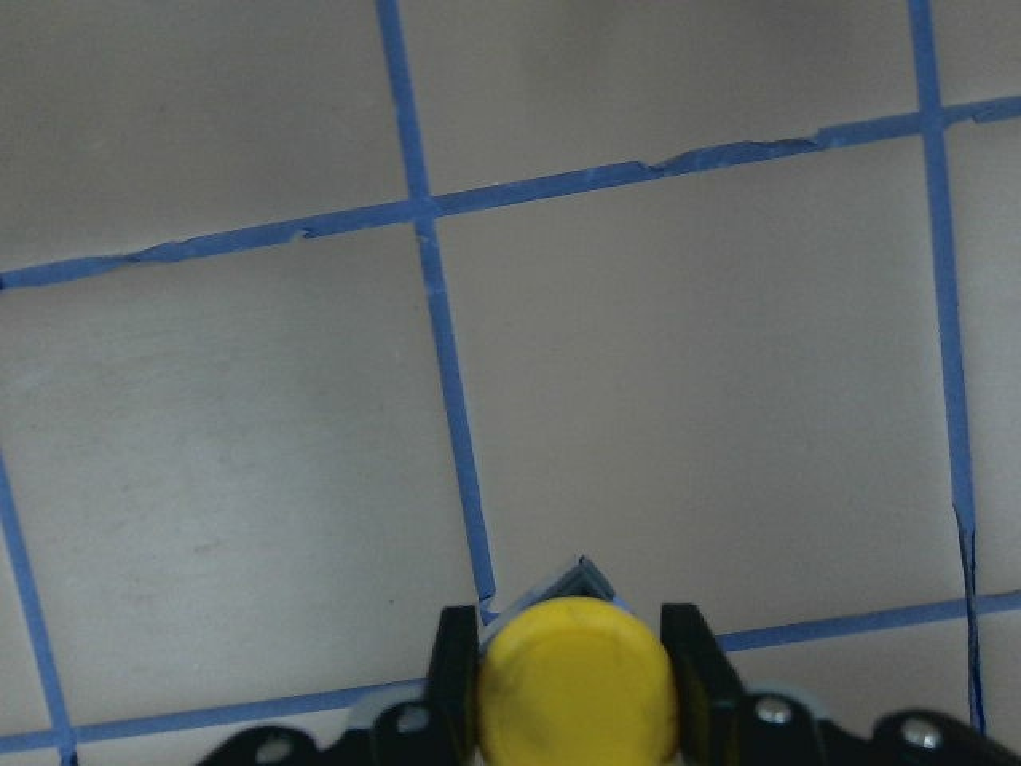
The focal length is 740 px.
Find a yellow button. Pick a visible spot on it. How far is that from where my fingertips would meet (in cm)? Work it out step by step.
Where the fingertips would meet: at (568, 650), depth ≈ 16.0 cm
Yellow button: at (576, 679), depth ≈ 13.5 cm
Forward = object depth - fingertip depth = 13.5 - 16.0 = -2.5 cm
Right of the fingertips ≈ 0.0 cm
Down from the fingertips ≈ -0.4 cm
Straight-line distance = sqrt(forward^2 + right^2 + down^2) = sqrt((-2.5)^2 + 0.0^2 + (-0.4)^2) = 2.5 cm
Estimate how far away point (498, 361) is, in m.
0.36
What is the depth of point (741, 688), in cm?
12.1
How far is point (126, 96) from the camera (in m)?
0.35
